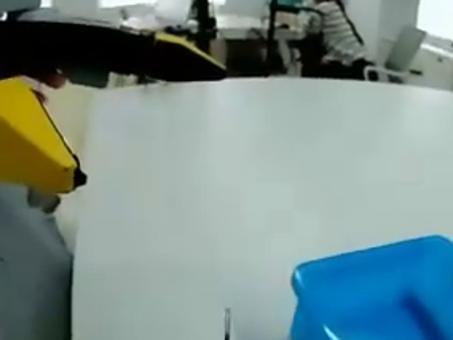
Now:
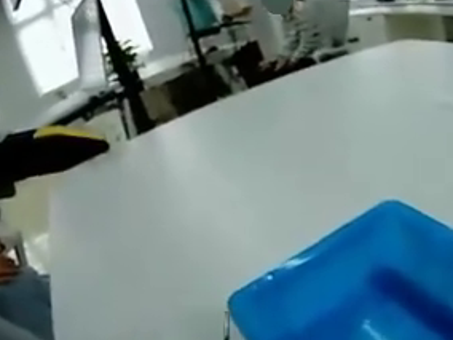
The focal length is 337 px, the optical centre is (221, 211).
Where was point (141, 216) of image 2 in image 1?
[191, 157]
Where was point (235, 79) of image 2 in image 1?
[293, 62]
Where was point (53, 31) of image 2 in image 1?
out of view
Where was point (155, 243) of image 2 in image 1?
[202, 188]
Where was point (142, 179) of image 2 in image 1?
[197, 122]
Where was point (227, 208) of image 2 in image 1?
[279, 181]
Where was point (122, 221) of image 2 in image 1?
[170, 154]
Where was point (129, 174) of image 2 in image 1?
[184, 113]
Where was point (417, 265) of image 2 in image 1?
[443, 299]
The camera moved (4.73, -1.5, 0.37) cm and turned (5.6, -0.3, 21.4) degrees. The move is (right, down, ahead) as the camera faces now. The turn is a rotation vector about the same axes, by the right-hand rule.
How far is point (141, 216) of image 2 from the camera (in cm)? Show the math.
Same point in image 1: (191, 157)
Lens distortion: small
With the camera's turn undone = (191, 157) rotated by (-5.6, 0.3, -21.4) degrees = (182, 204)
Disparity in x = 182 - 141 = 41 px
Pixels from centre = 182 - 221 = -39 px
Depth = (focal length × move right - pixels from centre × move ahead) / disparity = (337 × 4.73 - (-39) × 0.37) / 41 = (1594.01 - (-14.43)) / 41 = 1608.44 / 41 = 39.2 cm
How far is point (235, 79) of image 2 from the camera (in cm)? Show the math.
Same point in image 1: (293, 62)
Lens distortion: too large to triangulate
Depth ≈ 225.2 cm
